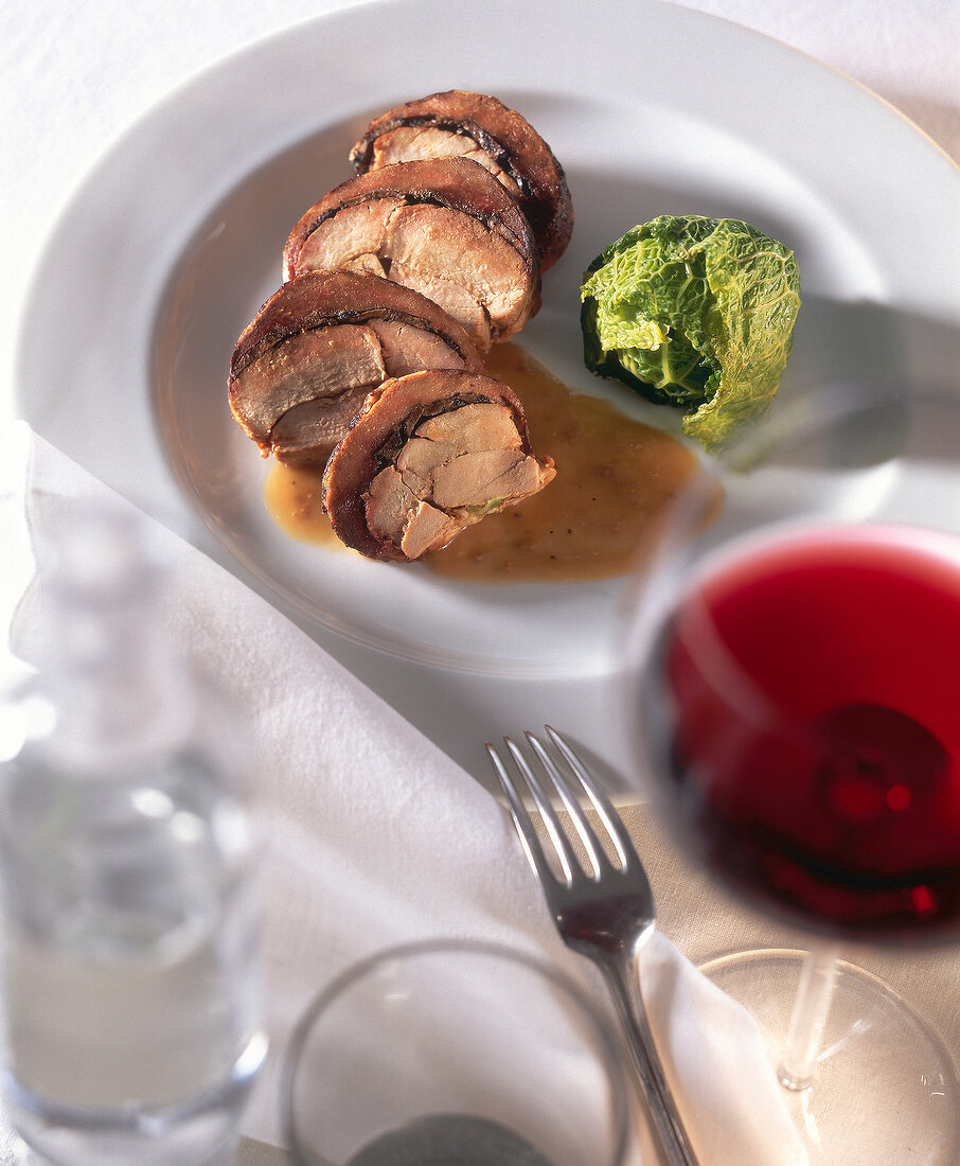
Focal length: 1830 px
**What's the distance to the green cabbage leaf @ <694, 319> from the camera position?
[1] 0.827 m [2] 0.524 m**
[2] 0.524 m

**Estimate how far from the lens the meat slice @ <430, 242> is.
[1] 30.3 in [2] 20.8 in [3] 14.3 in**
[2] 20.8 in

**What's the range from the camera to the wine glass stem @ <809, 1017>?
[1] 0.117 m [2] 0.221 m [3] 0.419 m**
[3] 0.419 m

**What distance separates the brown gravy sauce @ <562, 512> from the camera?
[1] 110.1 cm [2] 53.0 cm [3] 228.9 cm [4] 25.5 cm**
[2] 53.0 cm

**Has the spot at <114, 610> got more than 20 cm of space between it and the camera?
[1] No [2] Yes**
[2] Yes

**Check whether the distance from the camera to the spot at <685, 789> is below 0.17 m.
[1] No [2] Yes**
[1] No

